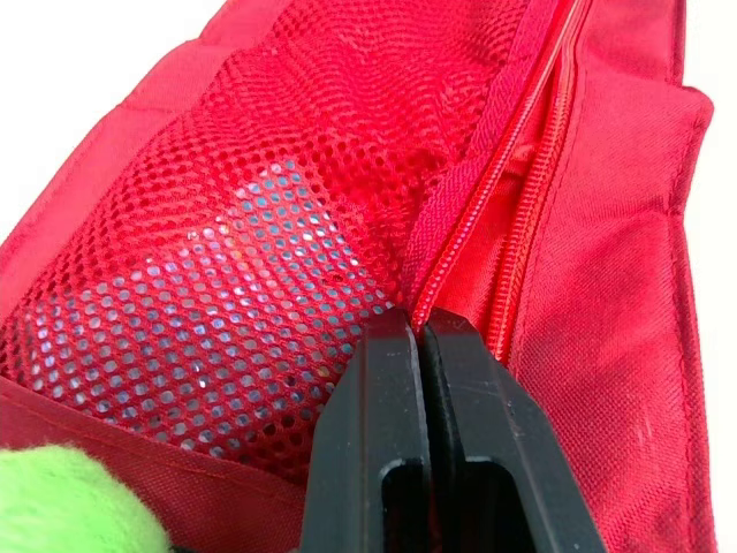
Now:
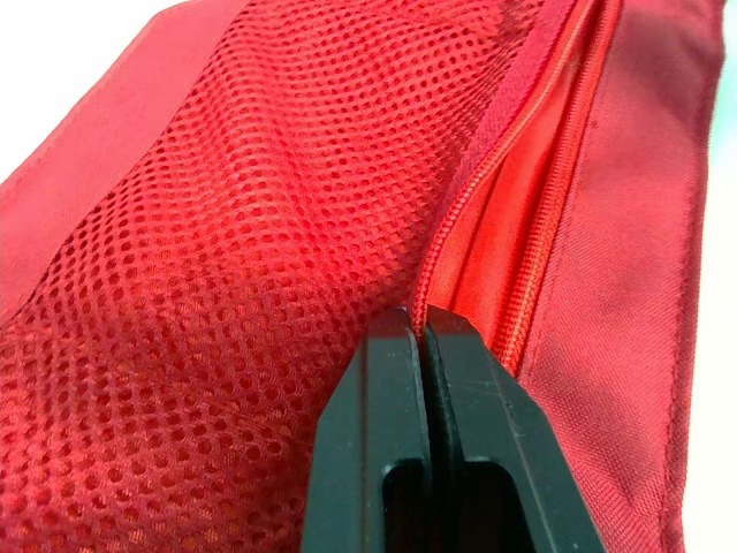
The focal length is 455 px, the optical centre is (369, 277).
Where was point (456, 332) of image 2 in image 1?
on the gripper
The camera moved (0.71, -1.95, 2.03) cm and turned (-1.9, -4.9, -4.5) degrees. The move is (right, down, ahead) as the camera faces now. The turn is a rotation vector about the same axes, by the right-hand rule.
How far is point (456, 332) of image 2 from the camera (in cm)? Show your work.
Match in image 1: it moves with the camera, so can't triangulate
Estimated depth ~ 7.5 cm
